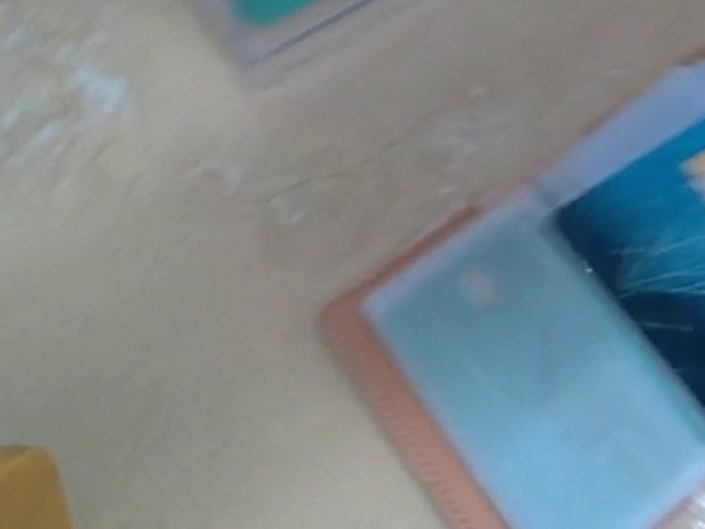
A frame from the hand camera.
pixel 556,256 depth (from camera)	9.7 inches
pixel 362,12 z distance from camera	10.7 inches
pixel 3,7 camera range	10.7 inches
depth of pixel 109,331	9.9 inches
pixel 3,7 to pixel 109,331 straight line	4.2 inches
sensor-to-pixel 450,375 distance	9.5 inches
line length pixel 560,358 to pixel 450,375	1.2 inches
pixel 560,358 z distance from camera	9.5 inches
